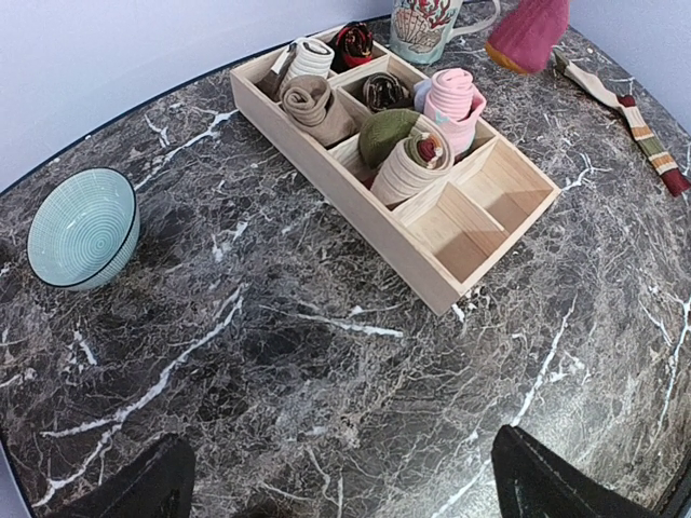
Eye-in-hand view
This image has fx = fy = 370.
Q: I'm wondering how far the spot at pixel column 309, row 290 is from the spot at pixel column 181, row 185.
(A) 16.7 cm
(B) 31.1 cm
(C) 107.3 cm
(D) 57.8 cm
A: A
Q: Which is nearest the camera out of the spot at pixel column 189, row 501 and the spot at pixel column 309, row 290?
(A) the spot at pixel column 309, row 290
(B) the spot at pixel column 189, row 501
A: B
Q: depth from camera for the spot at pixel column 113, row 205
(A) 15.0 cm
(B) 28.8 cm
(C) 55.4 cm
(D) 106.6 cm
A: B
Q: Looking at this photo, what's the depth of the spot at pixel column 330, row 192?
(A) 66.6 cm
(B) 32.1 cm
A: B
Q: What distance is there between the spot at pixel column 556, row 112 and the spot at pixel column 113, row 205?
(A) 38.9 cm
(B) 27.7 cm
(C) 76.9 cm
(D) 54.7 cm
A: D
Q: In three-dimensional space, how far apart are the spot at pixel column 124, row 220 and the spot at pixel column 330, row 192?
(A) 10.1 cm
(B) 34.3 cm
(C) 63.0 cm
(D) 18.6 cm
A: D
